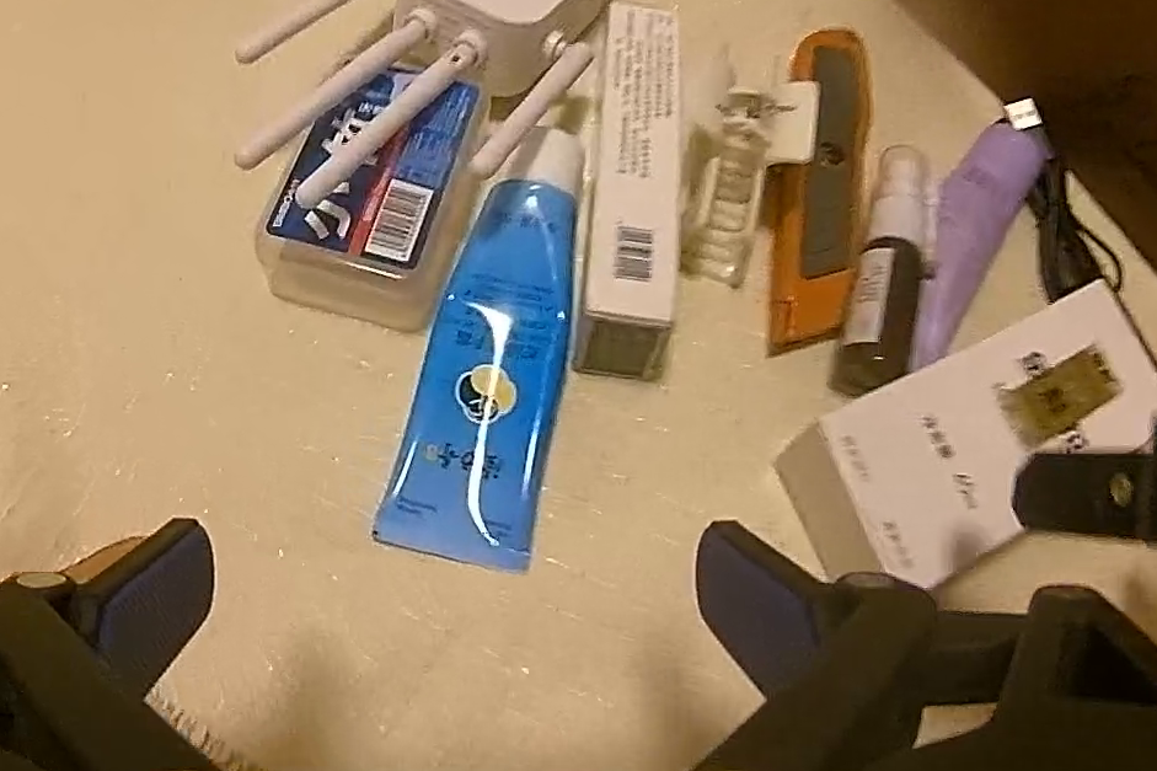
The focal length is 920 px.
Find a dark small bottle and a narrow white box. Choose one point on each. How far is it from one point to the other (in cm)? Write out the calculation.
Dark small bottle: at (883, 279), depth ≈ 27.6 cm
Narrow white box: at (633, 170), depth ≈ 27.8 cm
Difference in the image plane ≈ 9.1 cm
Depth difference = 27.8 − 27.6 = 0.2 cm
Total distance = √(difference in the image plane² + depth difference²) = √(9.1² + 0.2²) = 9.1 cm
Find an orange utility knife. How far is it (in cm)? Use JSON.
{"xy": [817, 193], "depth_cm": 30.3}
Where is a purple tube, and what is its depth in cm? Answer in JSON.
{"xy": [970, 230], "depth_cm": 29.6}
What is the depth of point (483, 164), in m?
0.26
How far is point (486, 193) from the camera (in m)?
0.31
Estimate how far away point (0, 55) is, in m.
0.35
